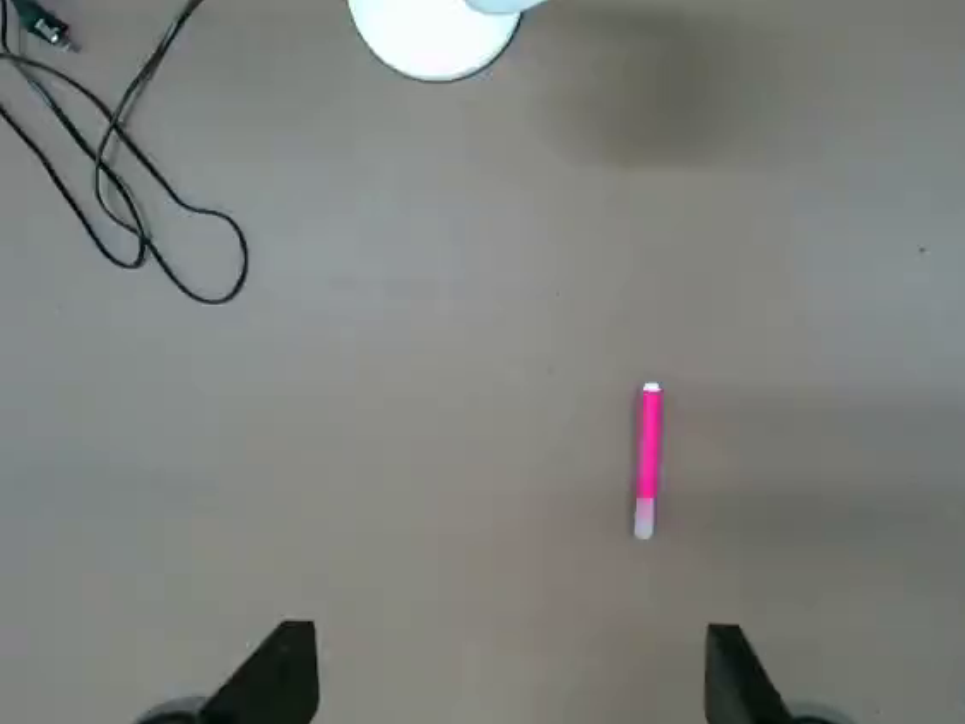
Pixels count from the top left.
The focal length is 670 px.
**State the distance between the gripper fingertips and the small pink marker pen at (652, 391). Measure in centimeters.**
40.7 cm

